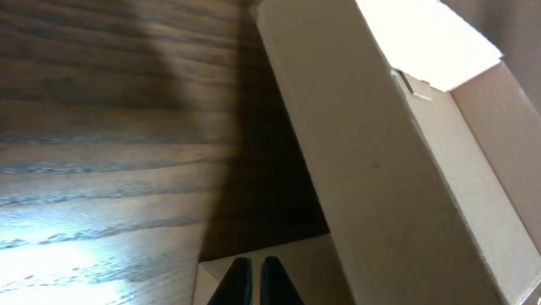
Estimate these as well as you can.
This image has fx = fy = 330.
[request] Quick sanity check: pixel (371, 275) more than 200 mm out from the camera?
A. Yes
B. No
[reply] B. No
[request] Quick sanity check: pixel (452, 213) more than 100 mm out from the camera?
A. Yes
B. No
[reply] B. No
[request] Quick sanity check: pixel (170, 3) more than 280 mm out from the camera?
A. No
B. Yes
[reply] A. No
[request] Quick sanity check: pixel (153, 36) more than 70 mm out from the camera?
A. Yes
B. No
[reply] A. Yes
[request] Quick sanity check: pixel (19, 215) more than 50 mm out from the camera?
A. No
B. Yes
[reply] B. Yes
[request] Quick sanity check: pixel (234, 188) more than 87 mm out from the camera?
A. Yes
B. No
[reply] A. Yes
